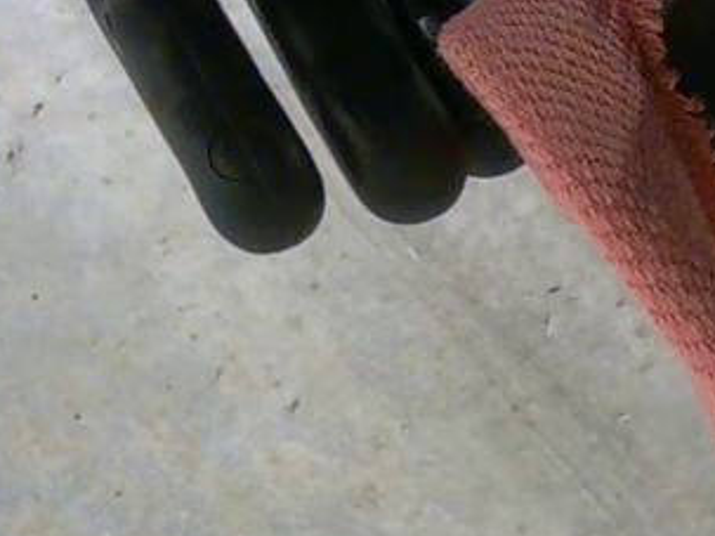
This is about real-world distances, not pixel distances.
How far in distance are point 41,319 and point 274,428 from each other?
7.33 inches

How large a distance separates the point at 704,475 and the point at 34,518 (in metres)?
0.488

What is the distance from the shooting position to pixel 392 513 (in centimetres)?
68.6

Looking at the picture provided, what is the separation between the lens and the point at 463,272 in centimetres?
73.2

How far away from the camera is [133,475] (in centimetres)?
69.0

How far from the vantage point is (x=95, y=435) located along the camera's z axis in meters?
0.695

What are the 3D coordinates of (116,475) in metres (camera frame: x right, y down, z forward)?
(-0.166, 0.145, 0.689)

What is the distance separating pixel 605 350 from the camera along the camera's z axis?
719mm

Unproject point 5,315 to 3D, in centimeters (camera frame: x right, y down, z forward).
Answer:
(-24.9, 3.3, 71.5)

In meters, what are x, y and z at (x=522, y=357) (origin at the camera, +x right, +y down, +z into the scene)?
(0.129, 0.070, 0.717)

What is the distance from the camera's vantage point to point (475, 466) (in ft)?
2.284

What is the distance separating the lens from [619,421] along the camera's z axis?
70.6 cm

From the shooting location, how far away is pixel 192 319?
0.717m

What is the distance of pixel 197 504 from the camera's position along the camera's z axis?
0.685 m

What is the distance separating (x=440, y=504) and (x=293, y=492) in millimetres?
106
